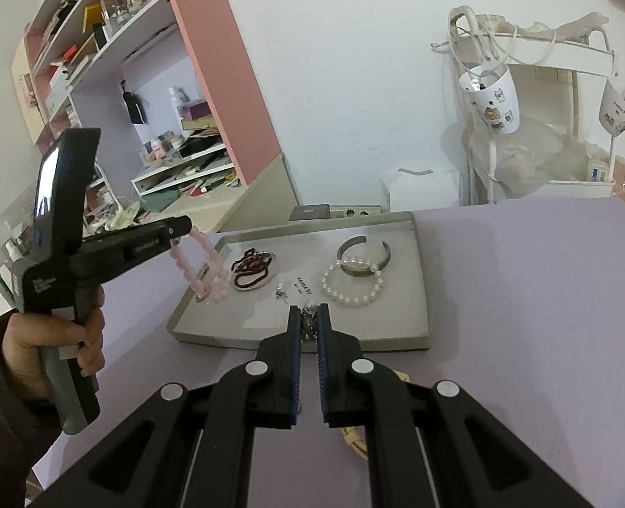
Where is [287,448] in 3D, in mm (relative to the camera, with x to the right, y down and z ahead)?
(-20, 161, 185)

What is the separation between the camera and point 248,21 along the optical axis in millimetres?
577

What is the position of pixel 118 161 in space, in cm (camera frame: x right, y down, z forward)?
(-75.7, -35.4, 83.4)

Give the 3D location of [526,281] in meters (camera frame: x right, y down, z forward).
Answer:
(0.233, 0.032, 0.233)

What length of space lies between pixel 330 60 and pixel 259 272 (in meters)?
0.626

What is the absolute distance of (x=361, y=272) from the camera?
1.026 ft

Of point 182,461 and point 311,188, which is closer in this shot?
point 182,461

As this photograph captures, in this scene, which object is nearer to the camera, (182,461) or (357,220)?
(182,461)

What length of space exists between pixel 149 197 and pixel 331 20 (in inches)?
32.38

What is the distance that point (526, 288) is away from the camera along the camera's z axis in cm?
22.6

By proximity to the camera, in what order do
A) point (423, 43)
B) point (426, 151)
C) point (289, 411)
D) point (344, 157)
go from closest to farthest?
point (289, 411) < point (423, 43) < point (426, 151) < point (344, 157)

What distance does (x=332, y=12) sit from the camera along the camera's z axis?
1.710ft

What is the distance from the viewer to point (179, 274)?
43.1 cm

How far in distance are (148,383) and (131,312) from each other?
171 millimetres

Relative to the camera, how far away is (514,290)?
23.2cm

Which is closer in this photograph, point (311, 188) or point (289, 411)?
point (289, 411)

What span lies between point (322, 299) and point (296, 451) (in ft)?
0.550

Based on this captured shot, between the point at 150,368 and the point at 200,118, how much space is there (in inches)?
26.16

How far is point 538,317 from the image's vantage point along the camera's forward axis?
19.7 centimetres

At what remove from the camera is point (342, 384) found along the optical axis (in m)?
0.071

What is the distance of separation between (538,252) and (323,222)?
11.63 inches

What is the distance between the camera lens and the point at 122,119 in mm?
823

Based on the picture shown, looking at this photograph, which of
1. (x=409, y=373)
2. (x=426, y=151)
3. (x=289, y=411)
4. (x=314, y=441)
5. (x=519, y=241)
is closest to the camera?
(x=289, y=411)
